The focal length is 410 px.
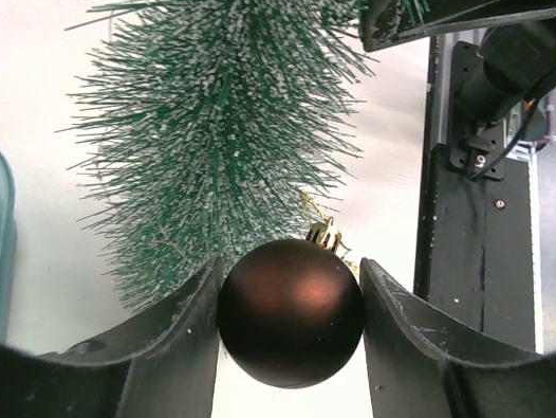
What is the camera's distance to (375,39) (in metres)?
0.141

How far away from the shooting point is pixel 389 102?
50.0 cm

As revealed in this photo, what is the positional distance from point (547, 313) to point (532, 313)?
0.019m

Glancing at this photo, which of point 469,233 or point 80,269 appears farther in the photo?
point 469,233

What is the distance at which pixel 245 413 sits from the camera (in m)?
0.347

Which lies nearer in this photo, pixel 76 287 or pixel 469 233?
pixel 76 287

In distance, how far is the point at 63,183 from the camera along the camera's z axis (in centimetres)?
40.7

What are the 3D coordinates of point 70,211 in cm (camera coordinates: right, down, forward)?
(-19.5, 0.2, 39.7)

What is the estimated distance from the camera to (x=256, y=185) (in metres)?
0.176

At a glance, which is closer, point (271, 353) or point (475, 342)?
point (475, 342)

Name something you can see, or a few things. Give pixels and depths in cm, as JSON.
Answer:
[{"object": "tree", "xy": [224, 121], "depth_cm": 15.1}, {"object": "dark brown matte ball ornament", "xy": [292, 312], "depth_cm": 11.9}]

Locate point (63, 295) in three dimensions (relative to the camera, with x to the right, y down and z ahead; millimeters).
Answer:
(-187, 76, 367)

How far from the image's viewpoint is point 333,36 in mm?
129

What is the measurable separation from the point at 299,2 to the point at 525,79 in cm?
36.5

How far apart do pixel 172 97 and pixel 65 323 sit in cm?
28.7

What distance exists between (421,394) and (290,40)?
0.105m

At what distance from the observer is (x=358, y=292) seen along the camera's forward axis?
13.2 centimetres

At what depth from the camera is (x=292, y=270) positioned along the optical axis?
0.409 ft
